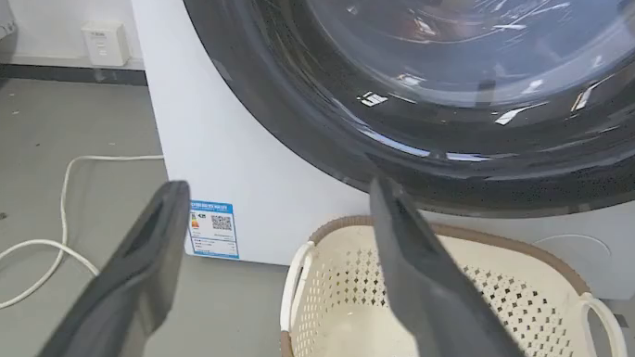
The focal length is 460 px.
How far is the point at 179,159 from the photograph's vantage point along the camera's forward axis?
55.3cm

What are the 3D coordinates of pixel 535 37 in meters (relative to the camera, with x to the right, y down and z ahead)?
(0.204, -0.133, 0.431)

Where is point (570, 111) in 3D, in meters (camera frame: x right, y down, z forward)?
(0.232, -0.061, 0.426)

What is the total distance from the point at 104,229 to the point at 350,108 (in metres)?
0.525

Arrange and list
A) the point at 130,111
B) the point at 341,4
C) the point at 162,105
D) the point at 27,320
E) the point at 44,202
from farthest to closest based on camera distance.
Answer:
1. the point at 130,111
2. the point at 44,202
3. the point at 27,320
4. the point at 162,105
5. the point at 341,4

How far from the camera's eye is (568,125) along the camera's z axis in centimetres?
43.0

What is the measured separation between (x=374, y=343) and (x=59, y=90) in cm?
102.6

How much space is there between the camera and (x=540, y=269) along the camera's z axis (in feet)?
1.736

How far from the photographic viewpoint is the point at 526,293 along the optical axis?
0.556m

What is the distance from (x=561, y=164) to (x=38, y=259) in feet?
2.440

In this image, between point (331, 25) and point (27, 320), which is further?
point (27, 320)

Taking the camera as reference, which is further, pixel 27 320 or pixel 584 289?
pixel 27 320

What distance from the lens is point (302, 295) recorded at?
0.506m

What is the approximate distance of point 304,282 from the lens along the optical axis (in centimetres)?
51.2

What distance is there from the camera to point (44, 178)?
0.857 metres

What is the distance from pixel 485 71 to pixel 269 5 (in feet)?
0.718

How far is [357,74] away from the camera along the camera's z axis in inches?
17.74
